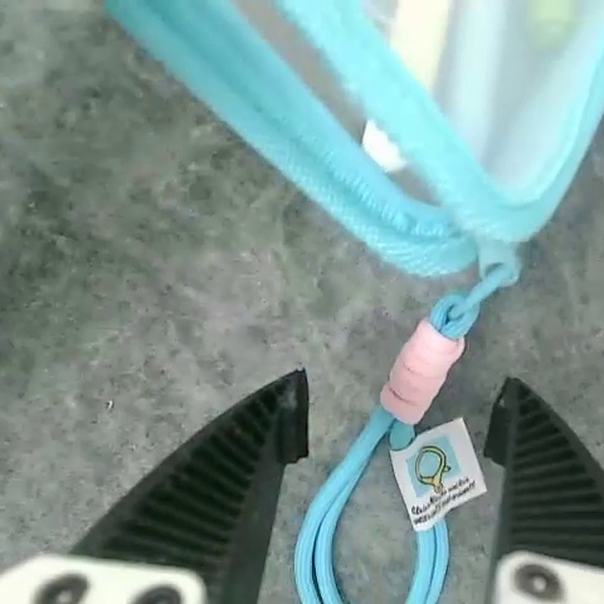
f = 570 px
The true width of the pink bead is 15 mm.
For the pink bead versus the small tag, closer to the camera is the pink bead.
